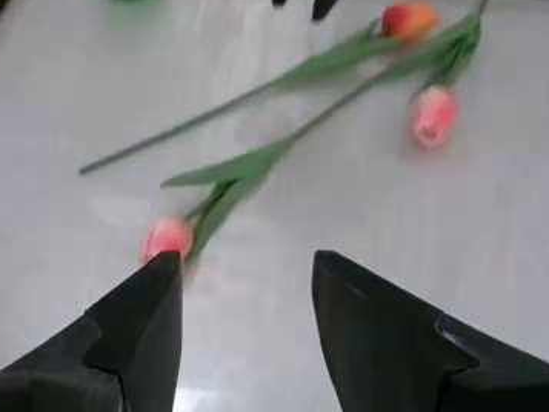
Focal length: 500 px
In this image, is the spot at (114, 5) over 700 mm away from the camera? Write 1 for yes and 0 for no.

0

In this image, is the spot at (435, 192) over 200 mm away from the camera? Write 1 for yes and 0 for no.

1

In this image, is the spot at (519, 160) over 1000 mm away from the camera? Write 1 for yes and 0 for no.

0

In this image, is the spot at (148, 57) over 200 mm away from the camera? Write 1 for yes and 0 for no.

1

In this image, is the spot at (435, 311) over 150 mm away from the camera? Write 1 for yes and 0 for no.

0

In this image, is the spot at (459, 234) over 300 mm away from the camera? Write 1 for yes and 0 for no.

1

